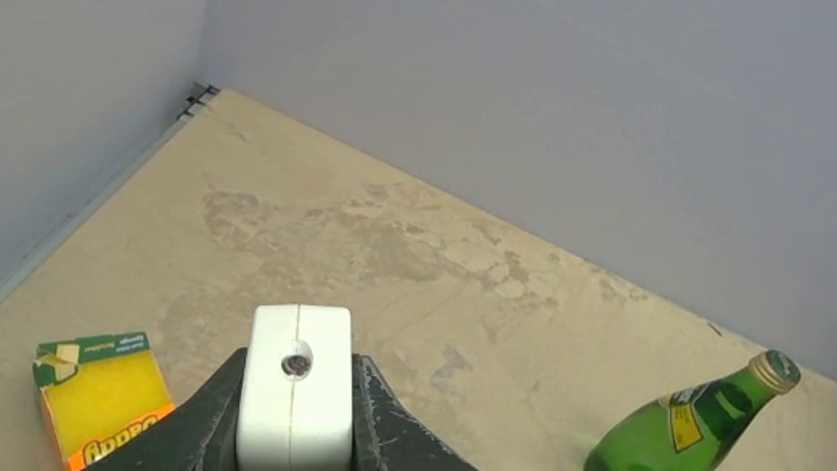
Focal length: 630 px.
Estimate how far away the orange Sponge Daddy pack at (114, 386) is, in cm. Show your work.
Actual span ≈ 7.3 cm
Opposite edges: (44, 413), (158, 370)
Span in the image = √((158 - 44)² + (413 - 370)²) = 122 px
Distance from the camera = focal length · actual span / span in the image = 630 · 7.3 / 122 = 37.7 cm
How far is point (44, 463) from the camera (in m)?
0.40
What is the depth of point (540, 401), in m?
0.58
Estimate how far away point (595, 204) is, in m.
0.71
